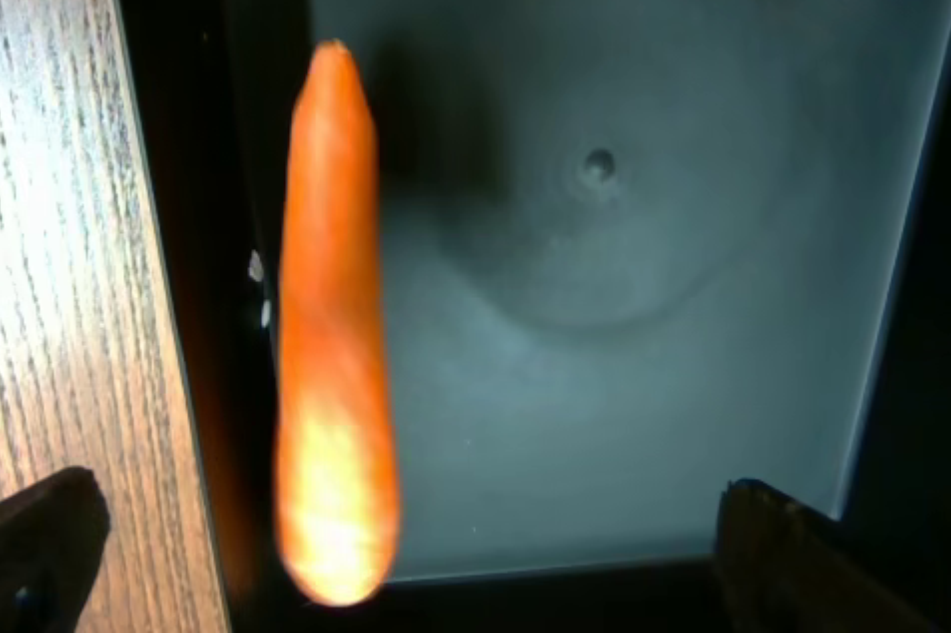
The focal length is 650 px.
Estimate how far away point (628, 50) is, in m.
0.146
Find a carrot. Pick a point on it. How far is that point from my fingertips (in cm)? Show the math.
Where the fingertips would meet: pixel (407, 505), depth ≈ 9.5 cm
Carrot: pixel (334, 462), depth ≈ 14.3 cm
Forward = object depth − fingertip depth = 14.3 − 9.5 = 4.8 cm
Right of the fingertips ≈ -1.7 cm
Down from the fingertips ≈ 0.7 cm
Straight-line distance = √(forward² + right² + down²) = √(4.8² + (-1.7)² + 0.7²) = 5.1 cm
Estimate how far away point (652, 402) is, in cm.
17.8
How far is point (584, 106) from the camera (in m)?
0.149
